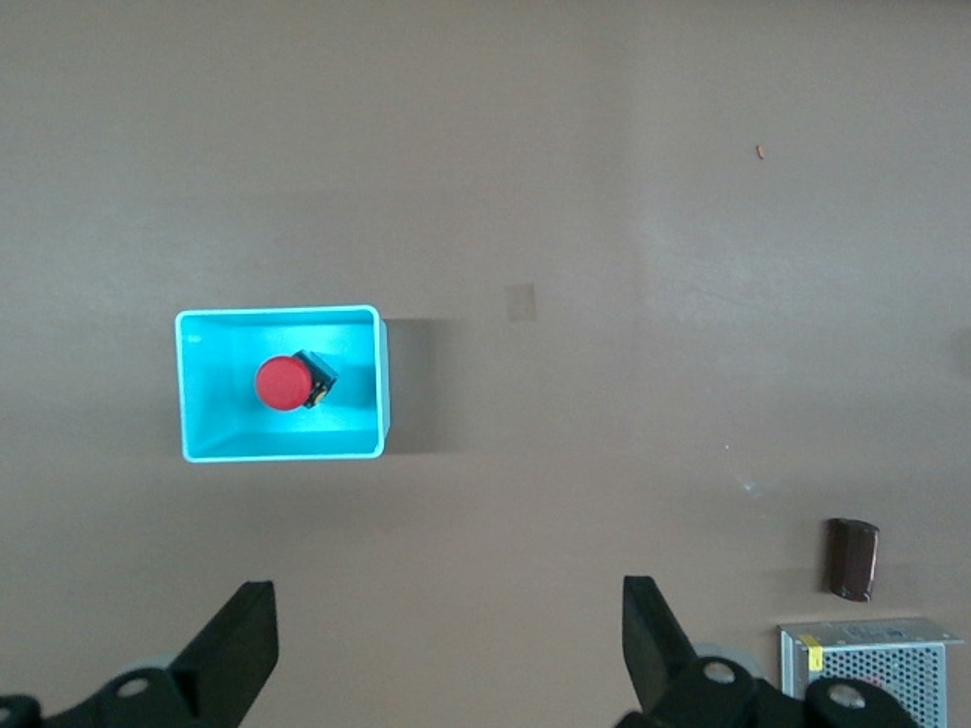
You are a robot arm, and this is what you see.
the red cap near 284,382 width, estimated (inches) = 1.5
